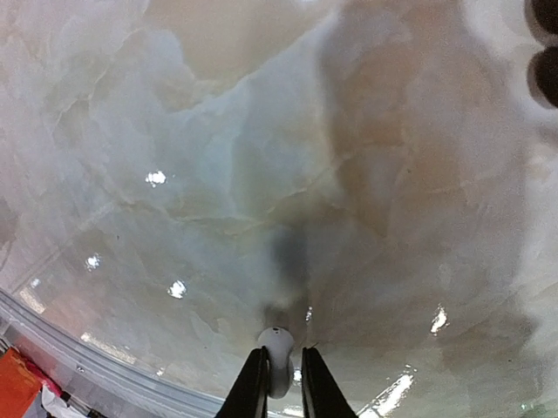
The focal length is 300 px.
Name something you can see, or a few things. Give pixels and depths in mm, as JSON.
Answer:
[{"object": "white earbud", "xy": [277, 356], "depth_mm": 91}]

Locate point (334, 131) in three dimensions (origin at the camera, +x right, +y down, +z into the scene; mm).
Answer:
(11, -16, 61)

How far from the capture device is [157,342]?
5.38 inches

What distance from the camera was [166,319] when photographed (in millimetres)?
119

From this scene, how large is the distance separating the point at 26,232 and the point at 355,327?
0.174 meters

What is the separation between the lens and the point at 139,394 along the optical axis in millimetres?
220

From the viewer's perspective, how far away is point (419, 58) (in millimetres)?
48

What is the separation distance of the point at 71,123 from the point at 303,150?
76mm

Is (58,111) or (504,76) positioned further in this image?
(58,111)

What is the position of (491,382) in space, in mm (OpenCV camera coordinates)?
(94, 78, 93)

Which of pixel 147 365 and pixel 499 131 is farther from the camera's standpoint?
pixel 147 365

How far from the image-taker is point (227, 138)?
0.068m

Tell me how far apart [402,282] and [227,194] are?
0.053m

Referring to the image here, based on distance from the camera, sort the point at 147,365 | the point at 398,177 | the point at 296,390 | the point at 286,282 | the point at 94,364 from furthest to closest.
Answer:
the point at 94,364, the point at 147,365, the point at 296,390, the point at 286,282, the point at 398,177

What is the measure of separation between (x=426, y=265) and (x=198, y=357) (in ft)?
0.380

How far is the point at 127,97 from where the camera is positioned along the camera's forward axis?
6.8 centimetres

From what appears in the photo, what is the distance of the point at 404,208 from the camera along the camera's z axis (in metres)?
0.065

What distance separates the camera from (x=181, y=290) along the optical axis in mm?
103
